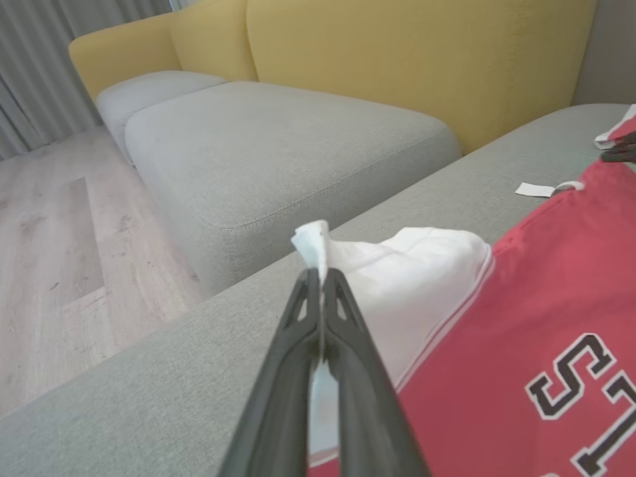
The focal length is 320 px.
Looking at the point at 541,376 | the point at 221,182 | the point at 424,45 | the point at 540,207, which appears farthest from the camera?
the point at 424,45

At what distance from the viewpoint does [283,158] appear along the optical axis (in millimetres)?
587

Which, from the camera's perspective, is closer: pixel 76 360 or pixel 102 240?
pixel 76 360

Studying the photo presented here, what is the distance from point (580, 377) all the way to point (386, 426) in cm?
19.3

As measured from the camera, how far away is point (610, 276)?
22.7 centimetres

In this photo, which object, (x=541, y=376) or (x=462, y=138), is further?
(x=462, y=138)

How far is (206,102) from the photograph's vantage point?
1047mm

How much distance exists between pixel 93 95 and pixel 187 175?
2.326 metres

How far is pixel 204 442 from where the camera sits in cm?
19.5

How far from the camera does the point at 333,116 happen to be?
2.370 ft

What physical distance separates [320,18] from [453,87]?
494 millimetres

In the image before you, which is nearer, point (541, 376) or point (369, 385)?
point (369, 385)

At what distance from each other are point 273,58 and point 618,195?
1248 millimetres

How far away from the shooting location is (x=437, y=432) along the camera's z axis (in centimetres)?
17.1

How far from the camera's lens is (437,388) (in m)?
0.189

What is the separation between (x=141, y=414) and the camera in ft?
0.732

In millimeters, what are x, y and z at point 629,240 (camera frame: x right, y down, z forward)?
(254, 1, 252)

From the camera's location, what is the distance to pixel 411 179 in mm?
607

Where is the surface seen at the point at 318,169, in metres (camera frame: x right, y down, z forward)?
(0.001, -0.117, 0.555)

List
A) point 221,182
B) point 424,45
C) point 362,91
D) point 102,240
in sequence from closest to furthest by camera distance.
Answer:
1. point 221,182
2. point 424,45
3. point 362,91
4. point 102,240

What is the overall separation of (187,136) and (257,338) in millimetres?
693

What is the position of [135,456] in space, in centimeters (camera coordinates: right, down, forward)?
(-11.8, 14.1, 19.8)

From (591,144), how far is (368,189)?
31.2 centimetres
